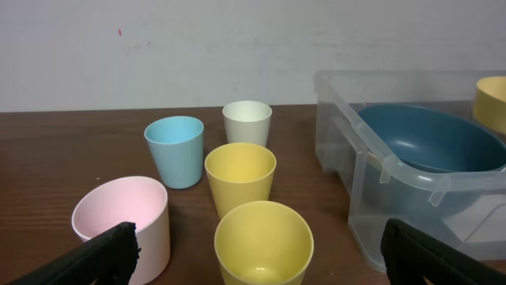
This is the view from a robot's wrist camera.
Which side of the image centre has room free of the light blue cup at (175, 134), left or right? Right
Suppose the pink cup at (129, 199) and the yellow cup at (239, 163) trade spots. Would the pink cup at (129, 199) then be the one farther left in the image? No
Using only one horizontal arrow key, which one, right or left, walks a crosshair from the yellow cup at (239, 163) onto the pink cup at (129, 199)? Left
